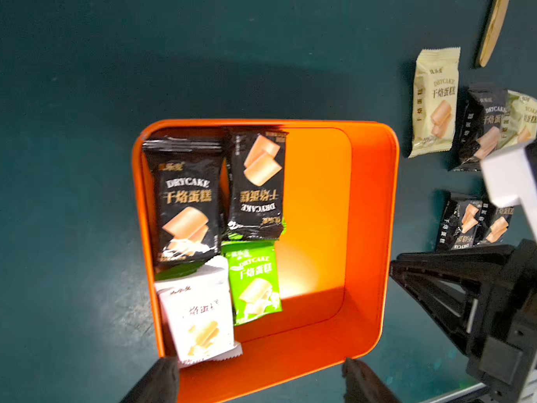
If I push the black packet at x=185, y=161 from its right side, will it move away from the centre or toward the centre of the photo? away from the centre
Would the pale yellow packet at x=437, y=75 have to shift left in the image to move horizontally toward the black packet at x=185, y=161? yes
